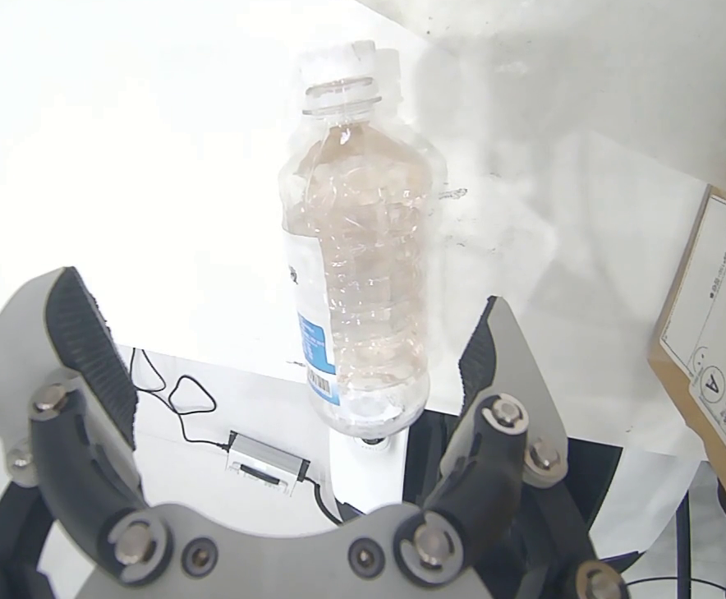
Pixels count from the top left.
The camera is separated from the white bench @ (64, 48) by 18.0 centimetres.
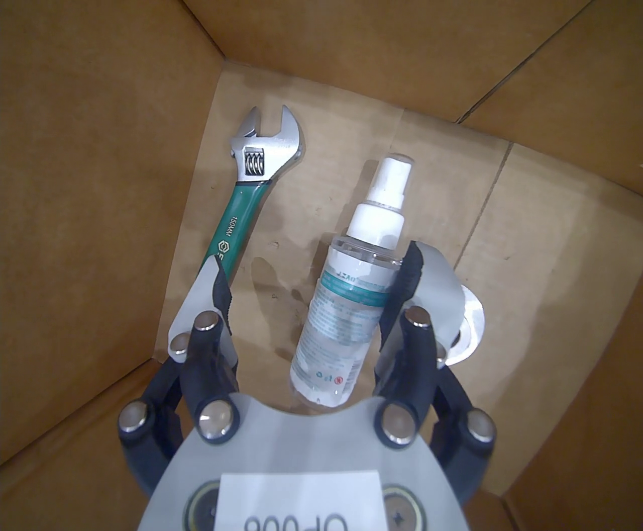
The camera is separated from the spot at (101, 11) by 7.2 centimetres.
